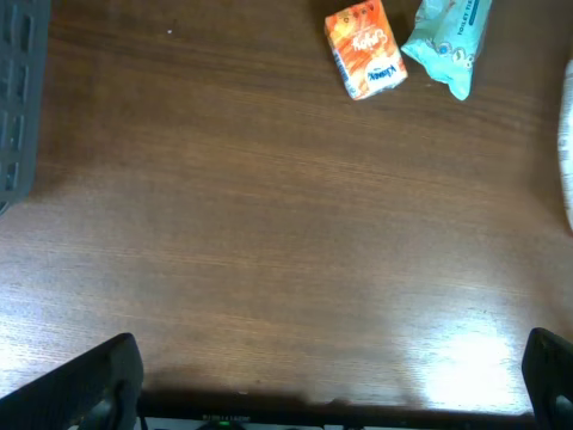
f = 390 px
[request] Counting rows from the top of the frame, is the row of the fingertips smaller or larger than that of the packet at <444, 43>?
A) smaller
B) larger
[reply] B)
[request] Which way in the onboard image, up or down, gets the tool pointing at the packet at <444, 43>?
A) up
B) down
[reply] A)
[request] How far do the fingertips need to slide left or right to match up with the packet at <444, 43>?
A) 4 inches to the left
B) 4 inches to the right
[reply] B)
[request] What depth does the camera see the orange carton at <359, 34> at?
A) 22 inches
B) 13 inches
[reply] B)
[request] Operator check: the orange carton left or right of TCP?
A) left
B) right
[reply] B)
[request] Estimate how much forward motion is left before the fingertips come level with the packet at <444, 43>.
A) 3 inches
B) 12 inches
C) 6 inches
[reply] B)
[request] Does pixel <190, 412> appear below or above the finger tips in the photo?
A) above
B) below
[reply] B)
